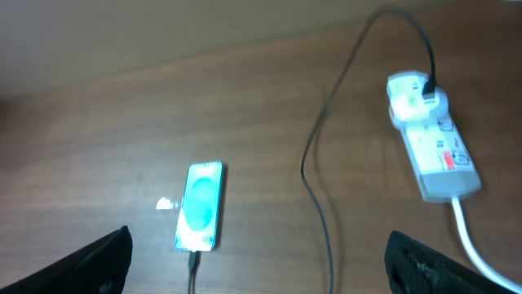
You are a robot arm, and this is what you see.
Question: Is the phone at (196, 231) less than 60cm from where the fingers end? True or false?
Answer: True.

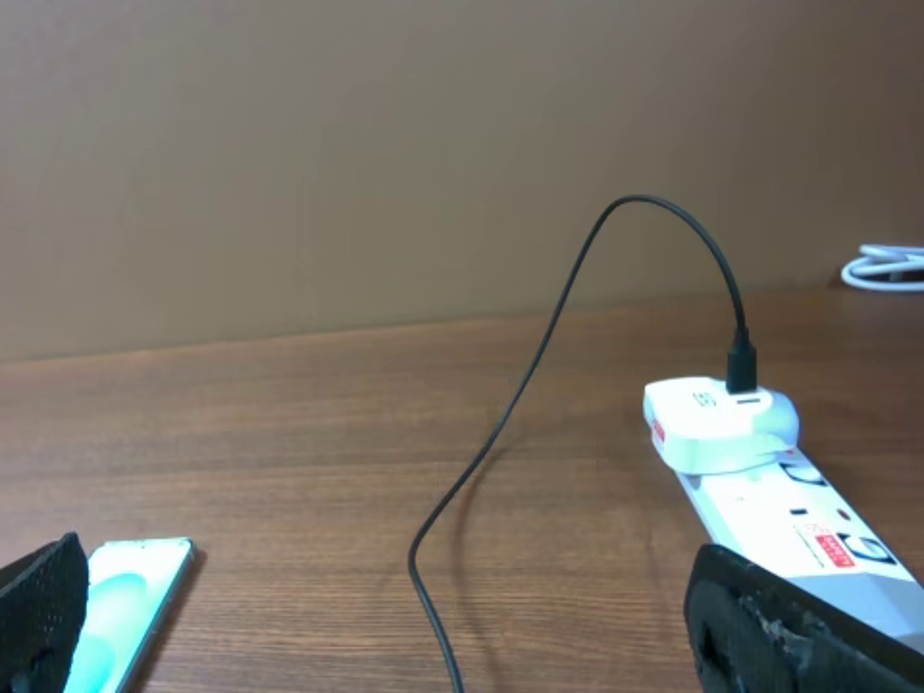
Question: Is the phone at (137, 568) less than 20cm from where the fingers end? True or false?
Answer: False.

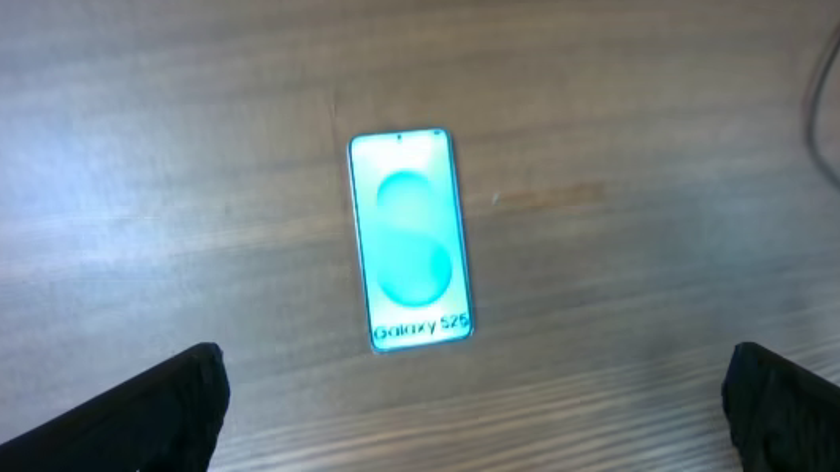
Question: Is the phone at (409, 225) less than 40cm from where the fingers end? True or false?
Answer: True.

